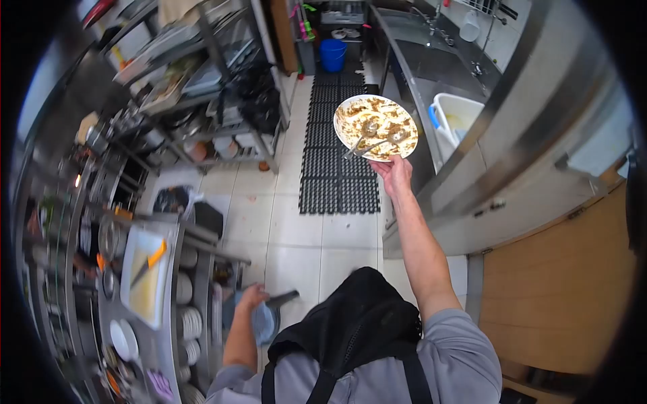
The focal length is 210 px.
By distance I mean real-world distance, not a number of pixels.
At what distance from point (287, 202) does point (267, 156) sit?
39.3cm

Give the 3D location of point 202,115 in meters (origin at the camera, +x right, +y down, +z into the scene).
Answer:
(-0.914, -0.637, 1.214)

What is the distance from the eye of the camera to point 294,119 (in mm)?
1934

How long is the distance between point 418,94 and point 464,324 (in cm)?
88.2

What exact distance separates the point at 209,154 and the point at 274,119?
2.706 feet

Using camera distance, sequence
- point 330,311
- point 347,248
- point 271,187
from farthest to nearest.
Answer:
point 271,187 > point 347,248 > point 330,311

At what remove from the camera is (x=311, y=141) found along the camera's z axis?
1795mm

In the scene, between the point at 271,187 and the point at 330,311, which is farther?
the point at 271,187

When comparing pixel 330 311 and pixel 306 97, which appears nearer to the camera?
pixel 330 311

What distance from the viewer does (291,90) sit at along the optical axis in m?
2.075

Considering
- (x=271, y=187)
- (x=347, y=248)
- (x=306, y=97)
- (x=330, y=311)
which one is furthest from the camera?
(x=306, y=97)

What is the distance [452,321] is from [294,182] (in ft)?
5.010

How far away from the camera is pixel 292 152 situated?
1.771 metres

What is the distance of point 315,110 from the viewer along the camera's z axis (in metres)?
1.929

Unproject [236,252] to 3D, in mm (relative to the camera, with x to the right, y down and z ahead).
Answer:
(-698, 385, 1449)

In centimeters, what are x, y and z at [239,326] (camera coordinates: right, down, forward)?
(-24.2, 34.0, 45.3)

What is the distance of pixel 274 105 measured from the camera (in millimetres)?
1053

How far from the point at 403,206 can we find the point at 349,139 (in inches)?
9.94

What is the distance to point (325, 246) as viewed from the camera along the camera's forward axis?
57.29 inches

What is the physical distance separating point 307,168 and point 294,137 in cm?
35.7

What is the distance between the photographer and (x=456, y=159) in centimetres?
45.9

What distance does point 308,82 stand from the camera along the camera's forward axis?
2130 mm
